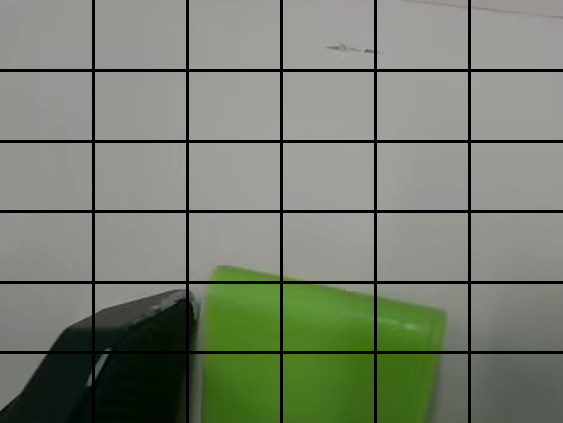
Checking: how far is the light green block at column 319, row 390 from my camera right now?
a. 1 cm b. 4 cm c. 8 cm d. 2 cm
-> c
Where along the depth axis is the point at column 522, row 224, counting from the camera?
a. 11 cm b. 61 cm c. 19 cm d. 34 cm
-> a
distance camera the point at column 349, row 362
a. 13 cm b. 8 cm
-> b
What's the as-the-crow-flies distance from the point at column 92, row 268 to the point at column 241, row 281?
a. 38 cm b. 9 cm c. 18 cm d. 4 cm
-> d
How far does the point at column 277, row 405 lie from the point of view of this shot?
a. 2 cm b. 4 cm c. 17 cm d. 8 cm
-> d
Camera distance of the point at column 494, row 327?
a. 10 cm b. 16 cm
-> a
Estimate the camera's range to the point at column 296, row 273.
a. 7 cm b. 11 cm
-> b
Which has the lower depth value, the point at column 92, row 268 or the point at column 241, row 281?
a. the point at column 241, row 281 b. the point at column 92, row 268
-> a
